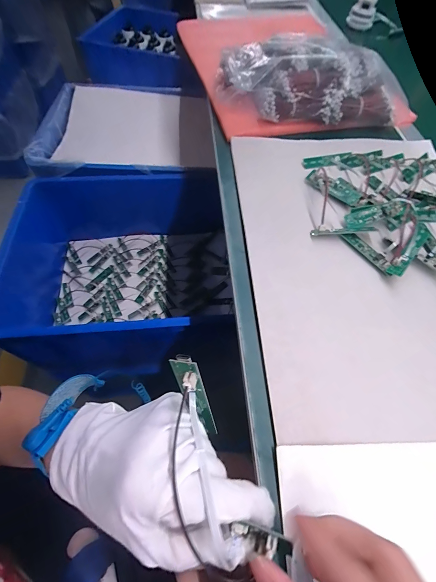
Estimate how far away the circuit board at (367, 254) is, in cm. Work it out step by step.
Edge pixels: (344, 234), (392, 275)
Actual size ≈ 8.1 cm
Size in the image = √((392 - 344)² + (275 - 234)²) = 63 px
Focal length ≈ 280 px
Distance = focal length · actual size / size in the image = 280 · 8.1 / 63 = 36.0 cm
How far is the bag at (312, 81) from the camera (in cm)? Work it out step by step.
Edge pixels: (216, 77), (404, 94)
Actual size ≈ 34.1 cm
Size in the image = √((404 - 216)² + (94 - 77)²) = 189 px
Distance = focal length · actual size / size in the image = 280 · 34.1 / 189 = 50.5 cm
